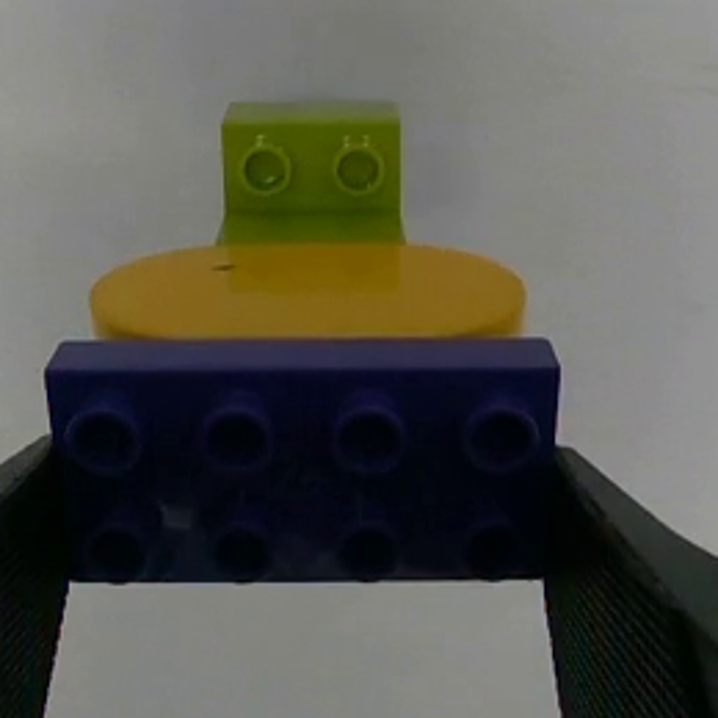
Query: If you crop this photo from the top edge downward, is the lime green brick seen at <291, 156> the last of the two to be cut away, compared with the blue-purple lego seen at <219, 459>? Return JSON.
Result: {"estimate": "no"}
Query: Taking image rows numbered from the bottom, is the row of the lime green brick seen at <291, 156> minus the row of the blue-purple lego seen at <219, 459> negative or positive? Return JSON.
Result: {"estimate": "positive"}
